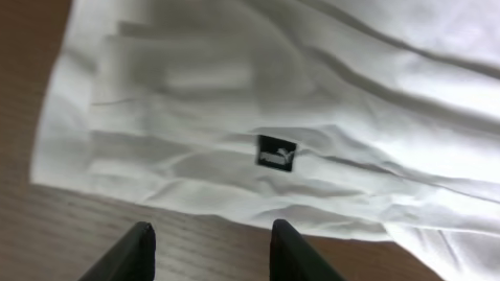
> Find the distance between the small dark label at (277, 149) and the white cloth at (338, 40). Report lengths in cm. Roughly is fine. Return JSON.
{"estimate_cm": 6}
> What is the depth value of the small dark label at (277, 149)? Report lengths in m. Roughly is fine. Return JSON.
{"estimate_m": 0.16}
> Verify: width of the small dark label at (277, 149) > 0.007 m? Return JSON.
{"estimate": true}
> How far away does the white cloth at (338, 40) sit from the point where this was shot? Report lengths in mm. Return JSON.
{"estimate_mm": 156}
